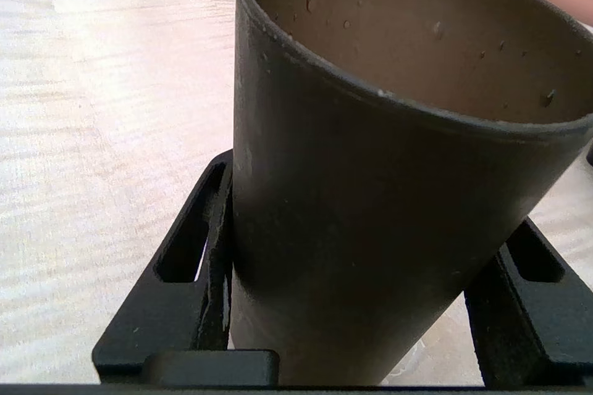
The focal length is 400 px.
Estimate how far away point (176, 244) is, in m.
0.091
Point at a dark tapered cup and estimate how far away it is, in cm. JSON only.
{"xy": [430, 90], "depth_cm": 11.4}
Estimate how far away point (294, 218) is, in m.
0.071
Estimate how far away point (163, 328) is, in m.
0.071
